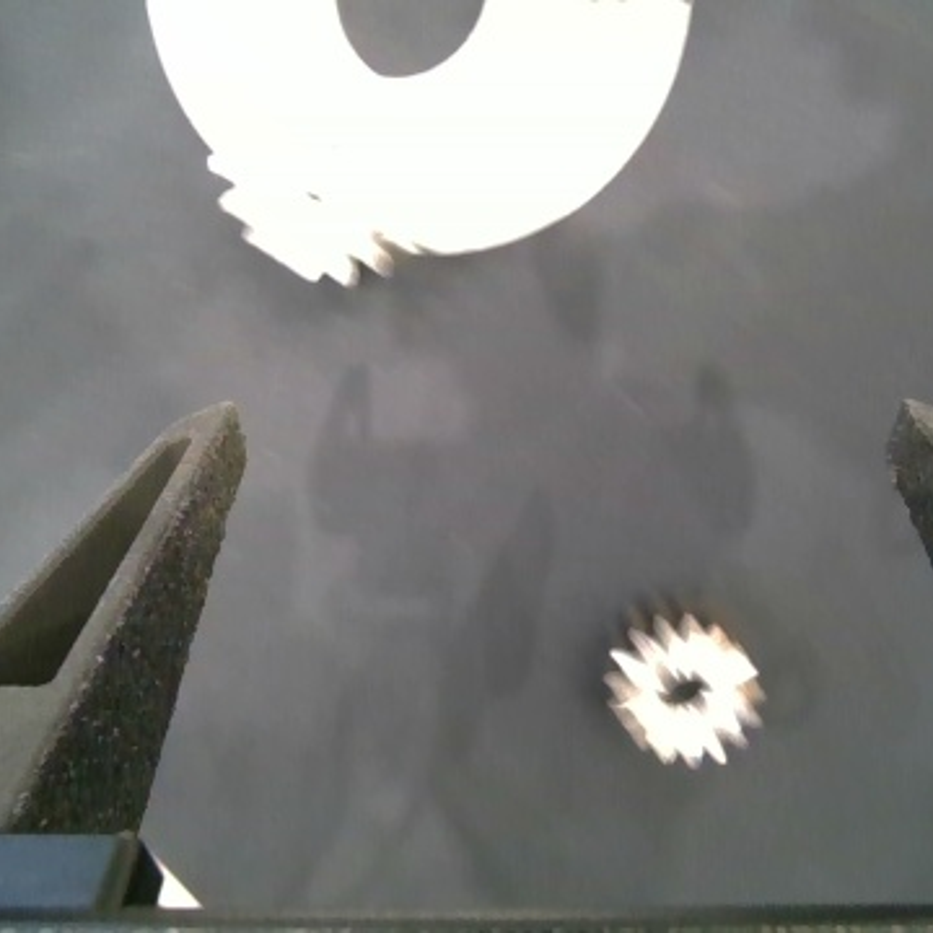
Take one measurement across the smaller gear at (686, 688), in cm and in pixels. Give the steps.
Real span ≈ 4.1 cm
Opposite edges: (639, 741), (730, 639)
Span in the image = √((730 − 639)² + (741 − 639)²) = 137 px
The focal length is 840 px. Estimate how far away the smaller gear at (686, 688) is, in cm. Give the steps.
Distance = focal length × real span / span in the image = 840 × 4.1 / 137 = 25.1 cm
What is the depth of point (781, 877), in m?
0.283
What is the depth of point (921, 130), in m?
0.227
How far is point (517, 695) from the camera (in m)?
0.274
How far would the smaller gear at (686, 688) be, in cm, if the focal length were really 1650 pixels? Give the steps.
Distance = focal length × real span / span in the image = 1650 × 4.1 / 137 = 49.4 cm
